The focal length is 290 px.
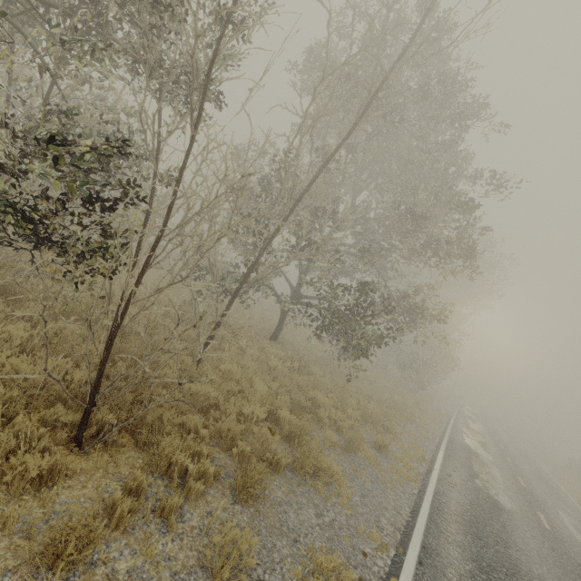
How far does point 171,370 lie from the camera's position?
6.78 m

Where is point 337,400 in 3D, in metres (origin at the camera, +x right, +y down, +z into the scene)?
(1.87, 4.41, 11.62)

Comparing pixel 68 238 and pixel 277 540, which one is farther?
pixel 68 238

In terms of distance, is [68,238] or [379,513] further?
[379,513]

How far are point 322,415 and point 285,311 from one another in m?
7.26

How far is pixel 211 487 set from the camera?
4.58 metres

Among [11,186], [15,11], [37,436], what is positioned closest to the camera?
[37,436]

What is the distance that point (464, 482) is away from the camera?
10.3 m

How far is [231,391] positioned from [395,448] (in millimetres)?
6801

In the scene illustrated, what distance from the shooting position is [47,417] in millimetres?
4262

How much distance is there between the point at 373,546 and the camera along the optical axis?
17.0 ft

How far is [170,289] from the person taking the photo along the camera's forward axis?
15336 millimetres

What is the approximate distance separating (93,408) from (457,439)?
1897cm

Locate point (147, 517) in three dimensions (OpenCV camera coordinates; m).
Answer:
(-1.75, 2.79, 3.56)

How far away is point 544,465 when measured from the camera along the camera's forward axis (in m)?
27.7

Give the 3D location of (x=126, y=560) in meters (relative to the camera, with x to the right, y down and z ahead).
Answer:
(-1.73, 2.86, 3.07)

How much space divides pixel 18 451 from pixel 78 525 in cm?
135

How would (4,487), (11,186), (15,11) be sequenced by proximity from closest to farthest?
(4,487)
(11,186)
(15,11)

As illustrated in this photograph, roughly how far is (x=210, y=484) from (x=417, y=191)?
1346 cm

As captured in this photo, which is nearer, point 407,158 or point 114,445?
point 114,445

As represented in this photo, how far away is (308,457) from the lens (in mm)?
6133

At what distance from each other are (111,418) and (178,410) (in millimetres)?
1062

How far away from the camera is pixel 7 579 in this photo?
250 cm
